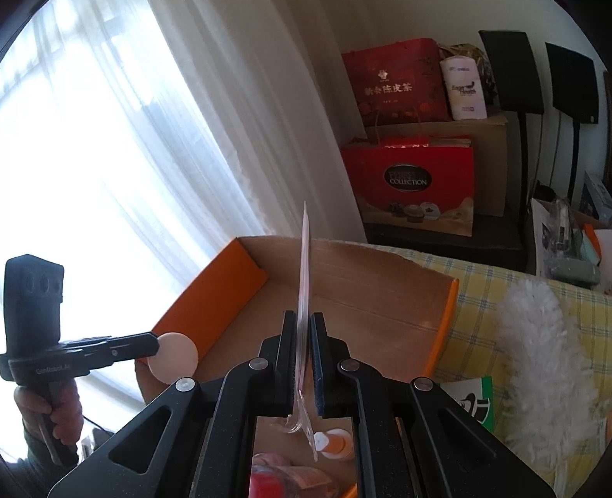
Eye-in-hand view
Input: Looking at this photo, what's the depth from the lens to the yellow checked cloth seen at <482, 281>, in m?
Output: 0.227 metres or so.
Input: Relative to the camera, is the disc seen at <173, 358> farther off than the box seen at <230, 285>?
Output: no
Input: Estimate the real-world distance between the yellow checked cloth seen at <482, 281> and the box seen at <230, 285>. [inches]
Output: Around 13.4 inches, point to point.
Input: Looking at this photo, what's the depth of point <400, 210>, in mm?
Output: Somewhere near 571 millimetres.
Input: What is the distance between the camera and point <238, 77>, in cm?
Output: About 30.8 centimetres.
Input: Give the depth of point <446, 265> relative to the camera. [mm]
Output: I'd estimate 267 millimetres.
